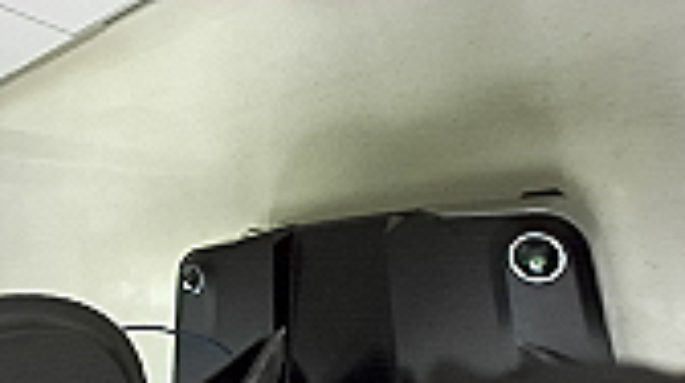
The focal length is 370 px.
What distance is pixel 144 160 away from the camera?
3.834ft

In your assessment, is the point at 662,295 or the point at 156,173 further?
the point at 156,173

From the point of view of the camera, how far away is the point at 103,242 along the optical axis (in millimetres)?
1249

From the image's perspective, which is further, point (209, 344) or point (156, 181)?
point (156, 181)

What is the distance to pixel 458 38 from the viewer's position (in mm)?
734

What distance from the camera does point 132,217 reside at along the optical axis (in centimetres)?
118.2

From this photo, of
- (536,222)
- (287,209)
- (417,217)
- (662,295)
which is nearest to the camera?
(536,222)

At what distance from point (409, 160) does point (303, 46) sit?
39.8cm

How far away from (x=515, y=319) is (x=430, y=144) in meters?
0.418

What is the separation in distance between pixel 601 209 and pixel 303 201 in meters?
0.582

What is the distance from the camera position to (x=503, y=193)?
67.5 centimetres

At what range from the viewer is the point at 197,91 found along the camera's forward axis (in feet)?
3.500

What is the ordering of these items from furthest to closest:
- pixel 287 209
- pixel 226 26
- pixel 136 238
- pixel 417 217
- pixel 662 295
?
pixel 136 238 > pixel 226 26 > pixel 287 209 > pixel 662 295 > pixel 417 217

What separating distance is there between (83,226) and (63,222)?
14.6 centimetres

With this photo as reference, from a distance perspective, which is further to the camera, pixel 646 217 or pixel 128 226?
pixel 128 226

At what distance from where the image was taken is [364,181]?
0.807 meters

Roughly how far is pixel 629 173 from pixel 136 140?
1283 millimetres

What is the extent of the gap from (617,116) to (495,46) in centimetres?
24.2

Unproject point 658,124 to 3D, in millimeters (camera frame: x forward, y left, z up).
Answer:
(576, -496, 106)

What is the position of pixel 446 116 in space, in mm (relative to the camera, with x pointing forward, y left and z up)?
(736, -209, 151)

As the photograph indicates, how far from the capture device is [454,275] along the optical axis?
437mm

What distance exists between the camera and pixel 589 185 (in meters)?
0.612

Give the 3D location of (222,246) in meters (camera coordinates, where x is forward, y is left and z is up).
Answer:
(0.636, 0.206, -0.095)
